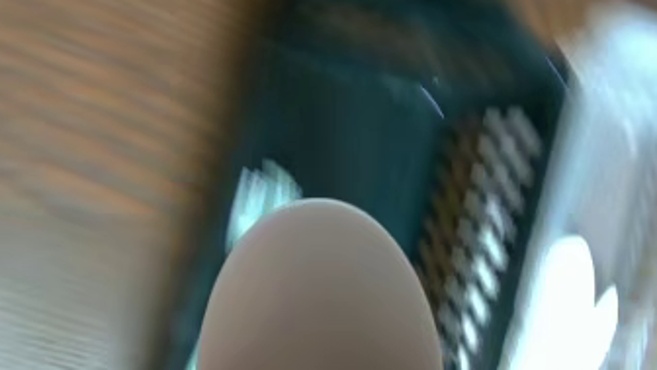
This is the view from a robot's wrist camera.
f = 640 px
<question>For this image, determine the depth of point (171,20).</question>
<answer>28.2 centimetres</answer>
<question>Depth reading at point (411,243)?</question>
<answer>32.0 centimetres</answer>
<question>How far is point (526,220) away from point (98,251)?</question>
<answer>18.4 centimetres</answer>
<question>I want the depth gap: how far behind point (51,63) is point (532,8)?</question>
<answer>6.9 centimetres</answer>
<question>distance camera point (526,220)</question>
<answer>25.3 centimetres</answer>
